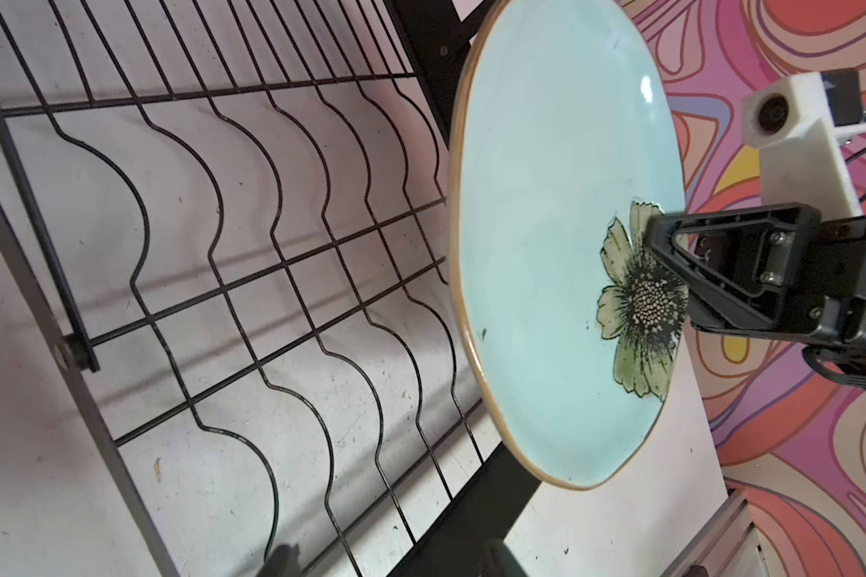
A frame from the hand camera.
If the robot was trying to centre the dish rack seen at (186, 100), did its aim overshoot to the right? yes
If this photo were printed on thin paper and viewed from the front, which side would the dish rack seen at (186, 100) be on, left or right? left
